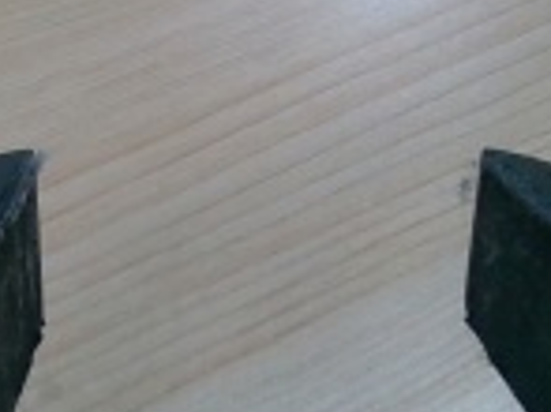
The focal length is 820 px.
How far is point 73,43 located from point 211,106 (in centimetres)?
5.9

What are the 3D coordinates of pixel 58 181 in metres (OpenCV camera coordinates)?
(-0.064, -0.007, 0.232)

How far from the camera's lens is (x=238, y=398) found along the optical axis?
18.9cm

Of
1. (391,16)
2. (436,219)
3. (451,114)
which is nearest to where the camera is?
(436,219)

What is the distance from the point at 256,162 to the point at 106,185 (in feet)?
0.142

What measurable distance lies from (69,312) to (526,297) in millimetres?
138

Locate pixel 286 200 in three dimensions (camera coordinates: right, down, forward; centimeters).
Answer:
(0.2, -0.2, 22.3)

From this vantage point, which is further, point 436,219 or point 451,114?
point 451,114

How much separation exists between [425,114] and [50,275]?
114mm

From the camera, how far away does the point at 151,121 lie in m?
0.243

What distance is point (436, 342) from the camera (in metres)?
0.195

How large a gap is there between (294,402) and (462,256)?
0.057 metres

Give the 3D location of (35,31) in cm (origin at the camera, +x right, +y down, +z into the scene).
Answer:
(-8.4, -6.1, 27.3)

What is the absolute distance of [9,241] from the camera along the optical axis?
0.281ft

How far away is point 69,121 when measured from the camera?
245mm

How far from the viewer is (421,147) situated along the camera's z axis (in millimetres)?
231

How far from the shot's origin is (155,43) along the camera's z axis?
0.265m

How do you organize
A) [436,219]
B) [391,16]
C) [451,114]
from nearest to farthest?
1. [436,219]
2. [451,114]
3. [391,16]

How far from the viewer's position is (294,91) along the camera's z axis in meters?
0.247

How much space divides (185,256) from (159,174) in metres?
0.030

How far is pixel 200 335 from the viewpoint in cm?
19.9
